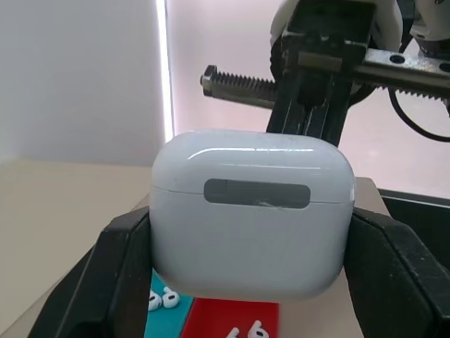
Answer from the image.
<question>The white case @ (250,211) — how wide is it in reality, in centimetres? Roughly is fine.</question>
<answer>roughly 5 centimetres</answer>
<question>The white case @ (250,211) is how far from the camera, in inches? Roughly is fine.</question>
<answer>I'd estimate 3 inches.</answer>
